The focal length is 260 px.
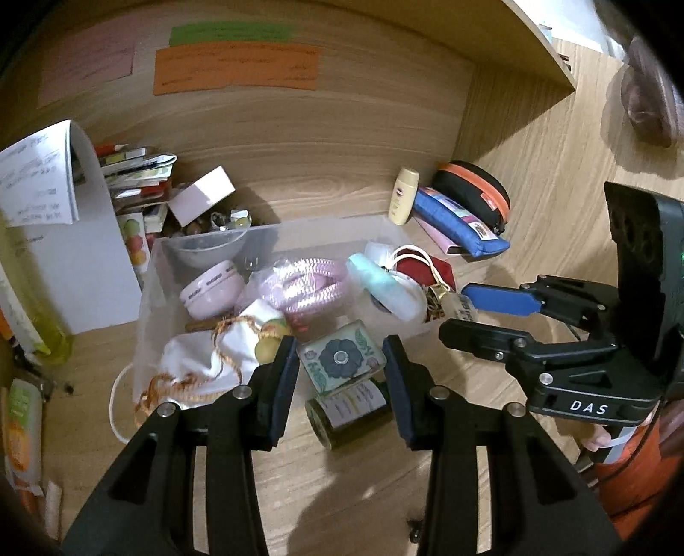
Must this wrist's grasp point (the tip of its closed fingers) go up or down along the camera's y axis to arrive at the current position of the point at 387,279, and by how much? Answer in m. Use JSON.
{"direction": "up", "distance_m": 0.033}

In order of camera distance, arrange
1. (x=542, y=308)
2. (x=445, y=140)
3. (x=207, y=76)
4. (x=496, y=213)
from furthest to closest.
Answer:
(x=445, y=140) → (x=496, y=213) → (x=207, y=76) → (x=542, y=308)

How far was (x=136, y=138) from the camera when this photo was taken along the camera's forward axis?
0.683ft

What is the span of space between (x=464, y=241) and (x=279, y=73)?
35.1 cm

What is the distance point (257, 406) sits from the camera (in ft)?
0.244

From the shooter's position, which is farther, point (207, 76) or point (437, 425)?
point (207, 76)

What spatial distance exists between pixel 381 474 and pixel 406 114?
480mm

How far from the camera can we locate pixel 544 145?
0.294 meters

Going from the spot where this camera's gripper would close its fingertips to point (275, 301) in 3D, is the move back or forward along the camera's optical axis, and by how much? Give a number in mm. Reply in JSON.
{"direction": "forward", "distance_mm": 25}

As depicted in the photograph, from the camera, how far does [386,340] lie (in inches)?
4.47

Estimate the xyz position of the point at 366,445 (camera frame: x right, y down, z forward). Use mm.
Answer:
(19, 130, 172)

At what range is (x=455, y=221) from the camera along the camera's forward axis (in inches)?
14.91

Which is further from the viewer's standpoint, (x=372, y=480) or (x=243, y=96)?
(x=243, y=96)

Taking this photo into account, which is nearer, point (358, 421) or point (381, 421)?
point (358, 421)

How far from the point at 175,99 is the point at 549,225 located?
0.566 m

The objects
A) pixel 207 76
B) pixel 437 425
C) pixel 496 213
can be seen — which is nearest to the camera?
pixel 437 425

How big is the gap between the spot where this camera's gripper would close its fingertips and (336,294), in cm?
5.1

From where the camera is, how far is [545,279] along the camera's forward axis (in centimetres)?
15.9

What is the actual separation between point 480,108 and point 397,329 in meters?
0.465

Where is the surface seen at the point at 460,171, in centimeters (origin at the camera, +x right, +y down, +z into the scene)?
(20.9, -18.5, 40.4)

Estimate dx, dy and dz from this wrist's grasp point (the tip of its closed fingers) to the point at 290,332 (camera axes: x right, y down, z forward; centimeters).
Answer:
(-3.0, -0.2, 2.0)

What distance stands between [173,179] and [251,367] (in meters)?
0.273

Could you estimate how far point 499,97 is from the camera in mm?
331

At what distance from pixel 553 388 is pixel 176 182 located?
0.396 m

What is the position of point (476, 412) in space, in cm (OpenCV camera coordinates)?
(4.4, 4.5, 7.0)

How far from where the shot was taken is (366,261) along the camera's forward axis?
0.212 meters

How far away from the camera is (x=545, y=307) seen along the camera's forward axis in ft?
0.475
